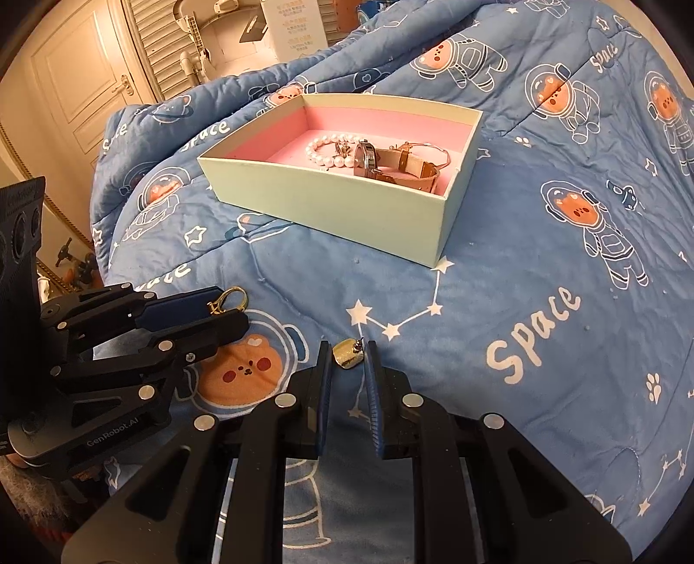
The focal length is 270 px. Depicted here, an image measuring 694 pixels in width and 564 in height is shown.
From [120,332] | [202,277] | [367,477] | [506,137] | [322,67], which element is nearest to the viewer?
[367,477]

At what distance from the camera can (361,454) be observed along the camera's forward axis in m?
0.093

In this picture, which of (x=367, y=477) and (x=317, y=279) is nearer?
(x=367, y=477)

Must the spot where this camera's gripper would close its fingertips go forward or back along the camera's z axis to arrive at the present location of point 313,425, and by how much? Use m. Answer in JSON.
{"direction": "back", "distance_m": 0.057}

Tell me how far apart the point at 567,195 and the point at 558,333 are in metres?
0.142

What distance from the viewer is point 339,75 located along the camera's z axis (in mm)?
264

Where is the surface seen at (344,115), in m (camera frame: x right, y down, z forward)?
(-0.002, -0.178, 0.250)

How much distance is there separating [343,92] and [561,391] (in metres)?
0.371

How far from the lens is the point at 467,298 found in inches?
5.10

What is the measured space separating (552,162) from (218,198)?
33.2cm

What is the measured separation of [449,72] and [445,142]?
0.109m

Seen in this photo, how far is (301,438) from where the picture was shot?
67 millimetres

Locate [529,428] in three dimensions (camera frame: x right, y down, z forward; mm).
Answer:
(81, 66, 83)

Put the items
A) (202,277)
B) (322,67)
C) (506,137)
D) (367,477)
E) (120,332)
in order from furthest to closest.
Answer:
(322,67)
(506,137)
(202,277)
(120,332)
(367,477)

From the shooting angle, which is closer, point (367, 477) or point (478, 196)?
point (367, 477)

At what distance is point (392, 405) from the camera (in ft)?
0.259

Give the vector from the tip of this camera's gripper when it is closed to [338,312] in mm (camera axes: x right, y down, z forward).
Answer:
(-5, -20, 9)

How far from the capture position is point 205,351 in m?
0.111

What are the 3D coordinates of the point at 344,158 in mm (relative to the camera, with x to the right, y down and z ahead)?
(-2, -109, 222)

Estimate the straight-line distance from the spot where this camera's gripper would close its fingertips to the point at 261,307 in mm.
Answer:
55

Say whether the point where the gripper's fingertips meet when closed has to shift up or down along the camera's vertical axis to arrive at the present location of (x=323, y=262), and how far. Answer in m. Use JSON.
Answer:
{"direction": "up", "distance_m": 0.047}

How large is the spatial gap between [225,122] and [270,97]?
68 mm

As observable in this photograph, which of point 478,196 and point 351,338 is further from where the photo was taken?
point 478,196

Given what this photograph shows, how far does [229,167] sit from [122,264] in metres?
0.143

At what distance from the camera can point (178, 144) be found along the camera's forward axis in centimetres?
27.5

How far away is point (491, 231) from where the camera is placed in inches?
6.05

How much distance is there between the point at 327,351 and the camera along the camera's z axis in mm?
112
